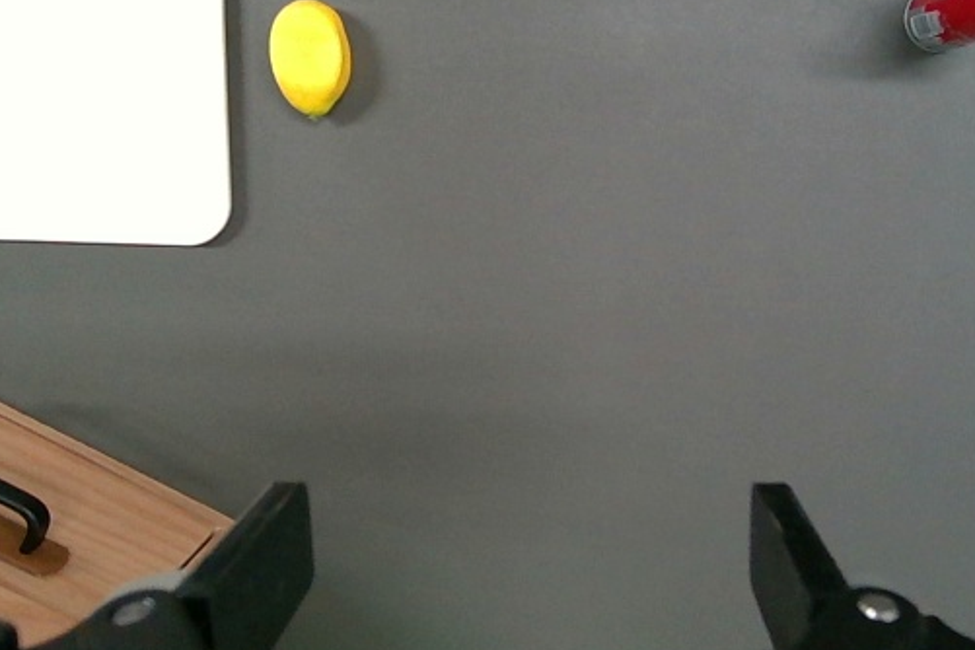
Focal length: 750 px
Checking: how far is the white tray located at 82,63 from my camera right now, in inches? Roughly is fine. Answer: 23 in
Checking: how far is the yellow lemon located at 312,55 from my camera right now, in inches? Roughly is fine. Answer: 22 in
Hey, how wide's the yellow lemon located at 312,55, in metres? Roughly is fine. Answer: 0.06 m
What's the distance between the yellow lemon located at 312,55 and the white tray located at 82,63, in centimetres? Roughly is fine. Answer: 20 cm
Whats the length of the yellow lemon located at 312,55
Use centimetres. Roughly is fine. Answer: 8 cm
